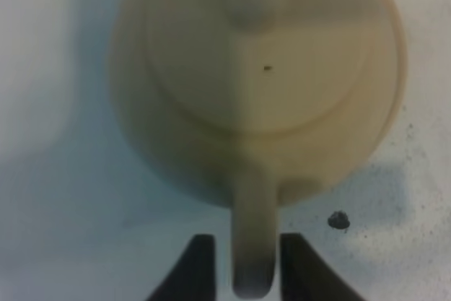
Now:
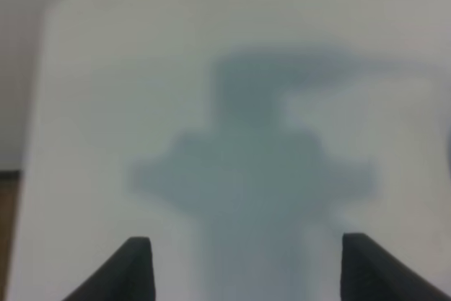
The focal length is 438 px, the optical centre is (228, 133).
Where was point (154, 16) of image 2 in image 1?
out of view
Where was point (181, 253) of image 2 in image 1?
out of view
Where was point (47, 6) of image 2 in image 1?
out of view
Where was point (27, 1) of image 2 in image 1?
out of view
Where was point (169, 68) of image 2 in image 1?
out of view
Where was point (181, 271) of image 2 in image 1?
out of view
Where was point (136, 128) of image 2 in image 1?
out of view
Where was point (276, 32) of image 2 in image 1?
out of view
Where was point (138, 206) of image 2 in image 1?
out of view
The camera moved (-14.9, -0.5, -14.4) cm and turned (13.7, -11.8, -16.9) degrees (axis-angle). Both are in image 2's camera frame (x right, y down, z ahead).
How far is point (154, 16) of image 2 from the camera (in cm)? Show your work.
Match in image 1: out of view, so can't triangulate
Depth ~ 42.3 cm
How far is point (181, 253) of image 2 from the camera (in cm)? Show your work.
Match in image 1: out of view, so can't triangulate
Depth ~ 33.8 cm
